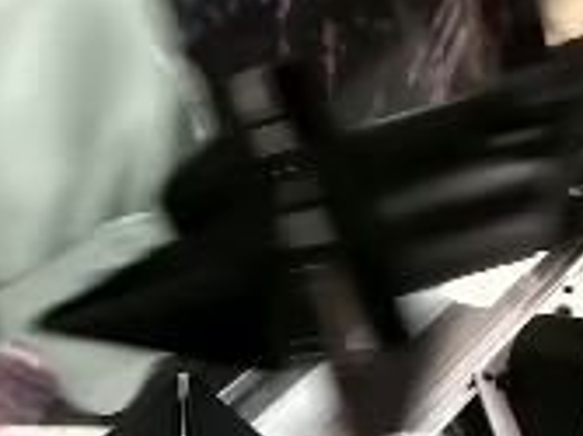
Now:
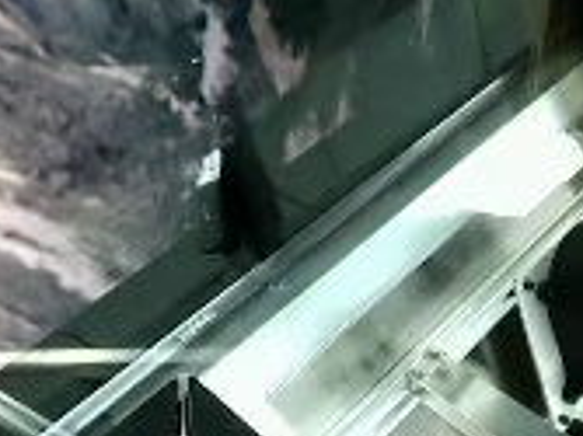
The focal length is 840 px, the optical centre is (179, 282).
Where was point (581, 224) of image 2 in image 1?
[536, 319]
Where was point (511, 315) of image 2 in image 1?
[473, 404]
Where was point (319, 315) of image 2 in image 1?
[295, 415]
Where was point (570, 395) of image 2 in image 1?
out of view
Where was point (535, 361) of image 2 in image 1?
out of view
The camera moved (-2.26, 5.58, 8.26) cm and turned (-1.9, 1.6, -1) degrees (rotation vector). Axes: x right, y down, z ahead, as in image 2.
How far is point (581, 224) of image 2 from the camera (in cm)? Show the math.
In image 1: (536, 319)
Lens distortion: small
Without the rotation = (536, 319) rotated by (1.9, -1.6, 1) degrees = (508, 297)
Disparity in x = 508 − 581 = -73 px
Pixels from centre = 508 − 179 = 329 px
Depth = (focal length × move right − pixels from centre × move ahead) ÷ disparity = (840 × (-2.26) − 329 × 8.26) ÷ (-73) = (-1898.4 − 2717.54) ÷ (-73) = -4615.94 ÷ (-73) = 63.2 cm
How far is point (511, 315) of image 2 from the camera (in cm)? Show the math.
In image 1: (473, 404)
Lens distortion: small
Without the rotation = (473, 404) rotated by (1.9, -1.6, 1) degrees = (444, 380)
Disparity in x = 444 − 511 = -67 px
Pixels from centre = 444 − 179 = 265 px
Depth = (focal length × move right − pixels from centre × move ahead) ÷ disparity = (840 × (-2.26) − 265 × 8.26) ÷ (-67) = (-1898.4 − 2188.9) ÷ (-67) = -4087.3 ÷ (-67) = 61.0 cm
